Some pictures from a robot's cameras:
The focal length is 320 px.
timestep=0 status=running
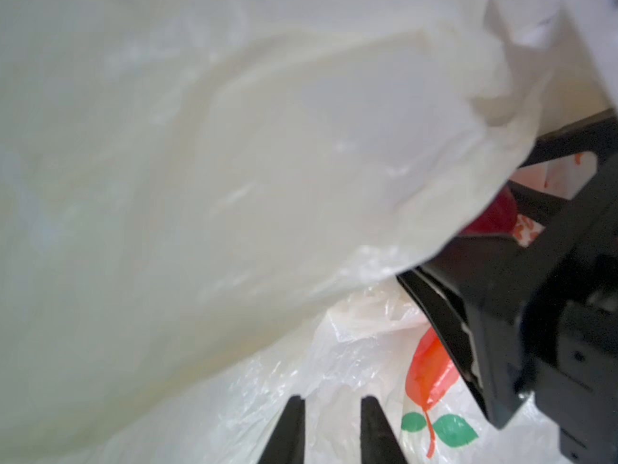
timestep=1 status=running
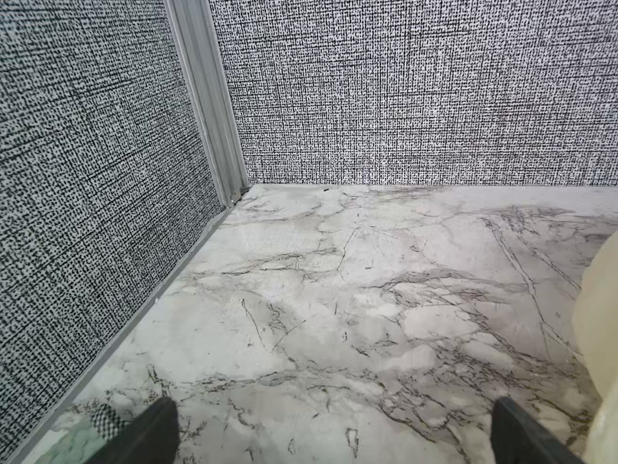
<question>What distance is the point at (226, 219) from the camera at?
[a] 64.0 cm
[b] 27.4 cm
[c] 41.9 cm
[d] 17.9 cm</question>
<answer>[c]</answer>
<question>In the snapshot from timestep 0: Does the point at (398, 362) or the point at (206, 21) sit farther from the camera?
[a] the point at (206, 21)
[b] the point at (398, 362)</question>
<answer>[b]</answer>
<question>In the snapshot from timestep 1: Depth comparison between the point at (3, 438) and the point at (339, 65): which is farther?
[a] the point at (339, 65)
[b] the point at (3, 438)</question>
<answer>[a]</answer>
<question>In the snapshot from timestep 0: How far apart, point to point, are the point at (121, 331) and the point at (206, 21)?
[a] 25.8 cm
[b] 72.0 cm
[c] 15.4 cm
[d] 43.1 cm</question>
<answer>[c]</answer>
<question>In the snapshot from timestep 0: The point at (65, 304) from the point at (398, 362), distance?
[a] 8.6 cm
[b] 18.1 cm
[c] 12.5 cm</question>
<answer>[b]</answer>
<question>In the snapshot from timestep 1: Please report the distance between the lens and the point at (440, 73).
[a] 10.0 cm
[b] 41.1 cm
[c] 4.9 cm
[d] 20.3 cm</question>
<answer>[b]</answer>
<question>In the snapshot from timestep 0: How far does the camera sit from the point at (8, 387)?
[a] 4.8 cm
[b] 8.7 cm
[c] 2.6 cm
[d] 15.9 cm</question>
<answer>[d]</answer>
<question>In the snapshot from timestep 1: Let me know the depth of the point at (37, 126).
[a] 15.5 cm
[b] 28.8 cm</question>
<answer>[b]</answer>
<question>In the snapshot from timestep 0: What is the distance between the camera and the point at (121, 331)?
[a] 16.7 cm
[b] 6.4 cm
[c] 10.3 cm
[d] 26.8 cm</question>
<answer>[a]</answer>
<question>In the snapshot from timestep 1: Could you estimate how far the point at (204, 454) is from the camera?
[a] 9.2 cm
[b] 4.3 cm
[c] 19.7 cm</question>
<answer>[c]</answer>
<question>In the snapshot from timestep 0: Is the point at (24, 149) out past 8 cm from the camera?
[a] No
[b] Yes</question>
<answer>[b]</answer>
